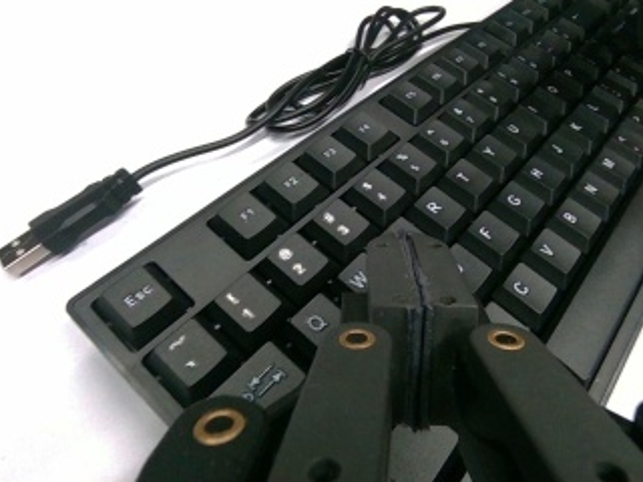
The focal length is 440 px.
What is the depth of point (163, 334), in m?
0.113
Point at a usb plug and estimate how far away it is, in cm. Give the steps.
Pixel: (65, 225)
Endpoints: (59, 207), (81, 240)
Size in pixels = sqrt((81 - 59)^2 + (240 - 207)^2) = 40 px
Real size ≈ 1.3 cm
Depth = focal length * real size / size in pixels = 440 * 1.3 / 40 = 14.3 cm
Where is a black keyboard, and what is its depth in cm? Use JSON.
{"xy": [533, 149], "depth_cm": 17.6}
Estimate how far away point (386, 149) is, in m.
0.165
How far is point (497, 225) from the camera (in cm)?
14.7
